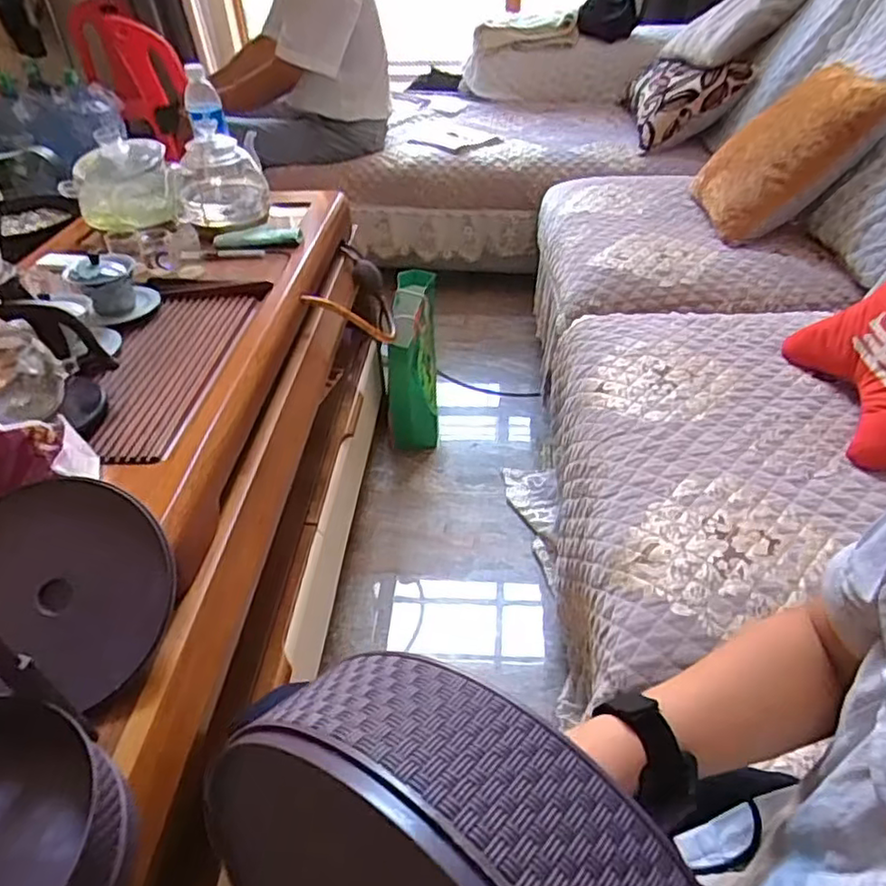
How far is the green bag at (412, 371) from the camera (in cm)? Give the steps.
Endpoints: (408, 269), (413, 451)
Actual size ≈ 45.0 cm
Apparent size = sqrt((413 - 408)^2 + (451 - 269)^2) = 182 px
Focal length ≈ 630 px
Distance from the camera = focal length * actual size / apparent size = 630 * 45.0 / 182 = 155.8 cm
